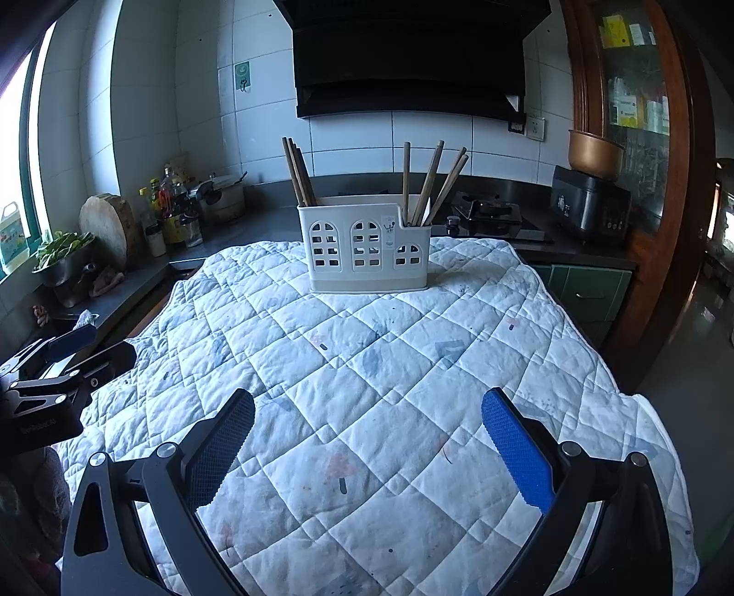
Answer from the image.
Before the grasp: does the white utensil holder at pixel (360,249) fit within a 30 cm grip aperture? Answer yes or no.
Yes.
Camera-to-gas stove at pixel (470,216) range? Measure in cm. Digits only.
82
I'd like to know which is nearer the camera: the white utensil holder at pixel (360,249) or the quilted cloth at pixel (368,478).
quilted cloth
